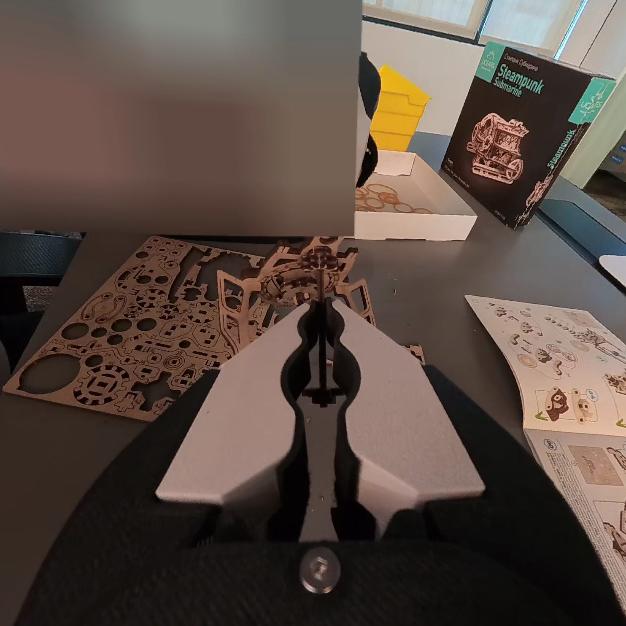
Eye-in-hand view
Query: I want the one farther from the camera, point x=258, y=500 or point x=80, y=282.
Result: point x=80, y=282
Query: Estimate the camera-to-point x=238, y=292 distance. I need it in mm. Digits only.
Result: 296
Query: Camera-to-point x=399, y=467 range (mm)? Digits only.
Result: 66
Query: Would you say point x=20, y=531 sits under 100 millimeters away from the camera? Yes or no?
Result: No.
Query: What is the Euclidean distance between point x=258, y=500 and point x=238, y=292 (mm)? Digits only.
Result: 242
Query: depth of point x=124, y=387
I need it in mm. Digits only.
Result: 215
